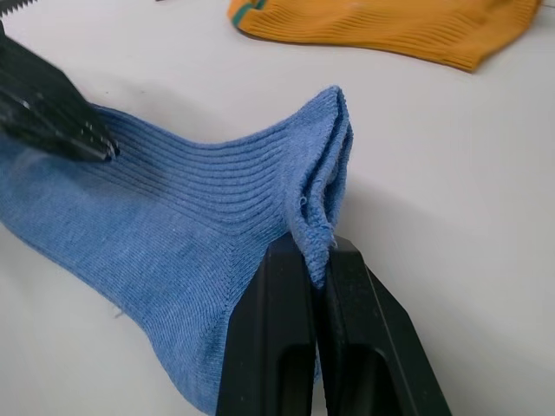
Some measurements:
How much distance separates the camera from the point at x=270, y=229? In millimetres, please. Don't use digits. -> One hundred twelve millimetres.
depth of the point at x=473, y=237
In millimetres, please. Don't use digits. -> One hundred twenty-six millimetres.
Check whether the point at x=445, y=243 lies at a greater depth than the point at x=179, y=329. Answer yes or no. -> Yes.
Camera distance of the point at x=331, y=181? In millimetres, please. Don't use digits. -> Ninety-one millimetres.
distance from the point at x=473, y=237 to the point at x=270, y=229? In millimetres, please. Don't use digits. -> Seventy-eight millimetres.
